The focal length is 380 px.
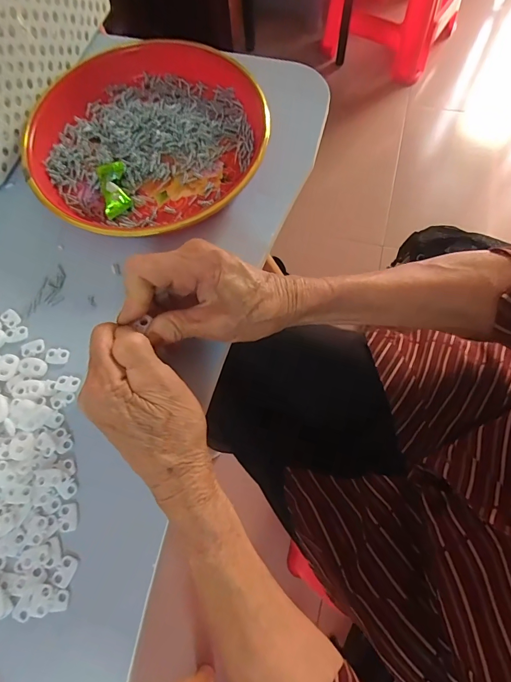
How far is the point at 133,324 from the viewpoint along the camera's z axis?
25.5cm

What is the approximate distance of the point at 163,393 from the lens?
22.3cm

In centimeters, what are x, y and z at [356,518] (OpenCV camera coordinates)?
(10.1, 17.7, 36.8)

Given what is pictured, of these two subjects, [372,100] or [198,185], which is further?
[372,100]

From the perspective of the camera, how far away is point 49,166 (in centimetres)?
36.1

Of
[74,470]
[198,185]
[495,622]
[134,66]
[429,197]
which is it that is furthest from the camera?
[429,197]

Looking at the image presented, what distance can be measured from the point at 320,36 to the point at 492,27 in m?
0.913

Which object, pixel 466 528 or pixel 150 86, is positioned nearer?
pixel 466 528

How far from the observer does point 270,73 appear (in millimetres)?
419

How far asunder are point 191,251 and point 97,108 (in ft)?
0.833

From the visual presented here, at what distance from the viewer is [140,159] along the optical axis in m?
0.360

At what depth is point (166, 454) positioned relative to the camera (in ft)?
0.719

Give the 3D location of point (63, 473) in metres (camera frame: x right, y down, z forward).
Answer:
(-0.136, 0.095, 0.270)

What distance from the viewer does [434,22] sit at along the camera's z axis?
1364 mm

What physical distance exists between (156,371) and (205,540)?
102mm

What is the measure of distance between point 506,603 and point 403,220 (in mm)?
2037

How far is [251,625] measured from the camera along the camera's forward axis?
0.208 m

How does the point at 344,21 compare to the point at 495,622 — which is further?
the point at 344,21

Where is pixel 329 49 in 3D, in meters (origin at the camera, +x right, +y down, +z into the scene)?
(0.305, -1.186, 1.574)

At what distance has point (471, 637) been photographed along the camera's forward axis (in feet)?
0.746

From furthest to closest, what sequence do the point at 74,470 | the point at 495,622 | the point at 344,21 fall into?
the point at 344,21 → the point at 74,470 → the point at 495,622

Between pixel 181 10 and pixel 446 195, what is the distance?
1435mm

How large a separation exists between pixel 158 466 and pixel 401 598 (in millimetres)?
248
